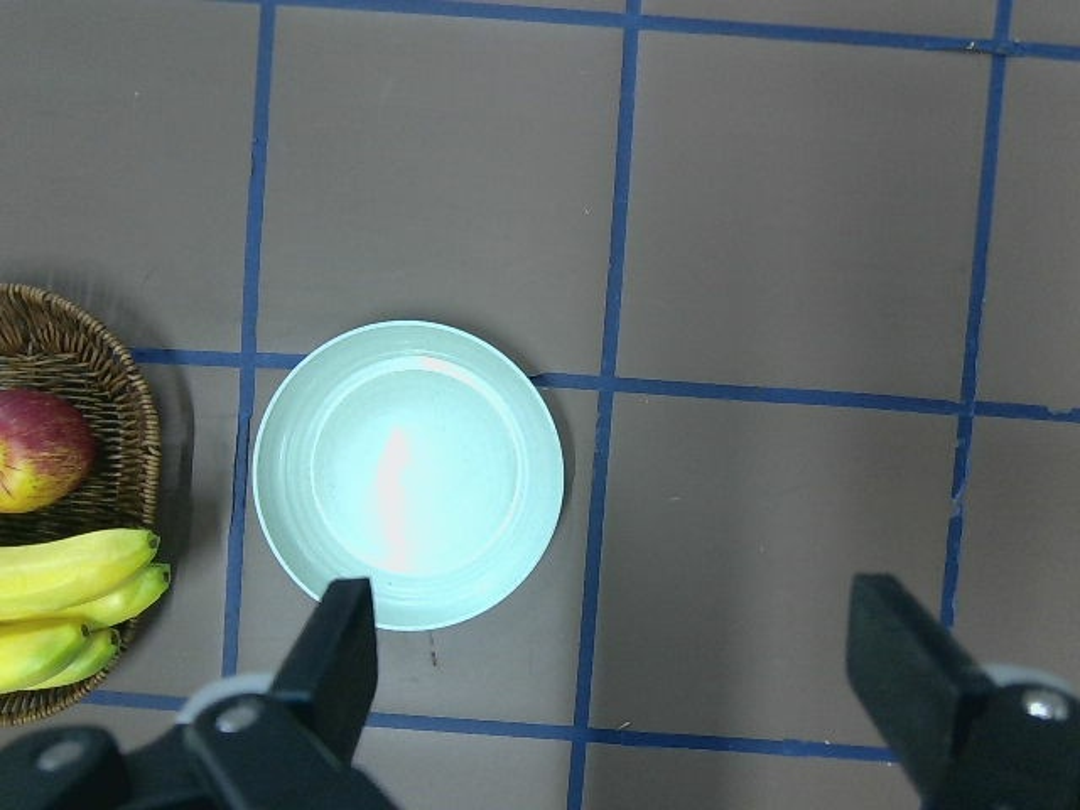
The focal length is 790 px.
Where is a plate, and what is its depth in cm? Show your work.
Location: (407, 468)
Opposite edges: (268, 411), (550, 535)
Size in the image = sqrt((550 - 268)**2 + (535 - 411)**2) = 308 px
Physical size ~ 19.8 cm
Distance = focal length * physical size / size in the image = 790 * 19.8 / 308 = 50.8 cm
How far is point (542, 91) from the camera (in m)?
0.520
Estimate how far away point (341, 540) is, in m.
0.522
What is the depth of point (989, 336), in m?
0.524
